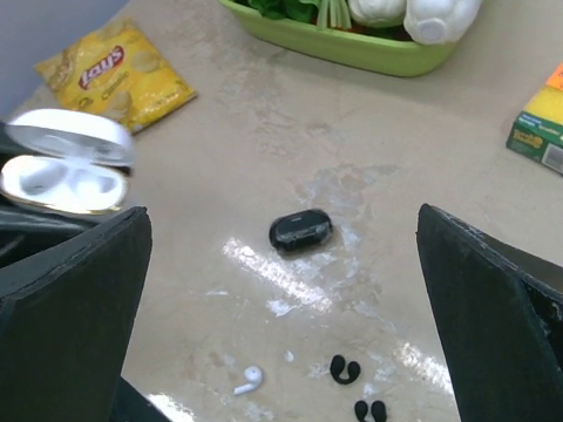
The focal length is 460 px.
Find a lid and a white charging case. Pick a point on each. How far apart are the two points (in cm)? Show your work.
Lid: at (59, 133), depth ≈ 18.5 cm
White charging case: at (69, 179), depth ≈ 19.1 cm
Offset across the image ≈ 1.9 cm
Depth offset = 19.1 − 18.5 = 0.6 cm
Straight-line distance = √(offset across the image² + depth offset²) = √(1.9² + 0.6²) = 2.0 cm
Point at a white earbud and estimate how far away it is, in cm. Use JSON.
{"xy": [255, 376], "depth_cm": 42.3}
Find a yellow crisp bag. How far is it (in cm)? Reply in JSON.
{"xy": [110, 74], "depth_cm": 67.2}
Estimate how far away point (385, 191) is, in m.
0.502
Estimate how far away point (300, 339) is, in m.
0.439
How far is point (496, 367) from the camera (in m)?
0.092
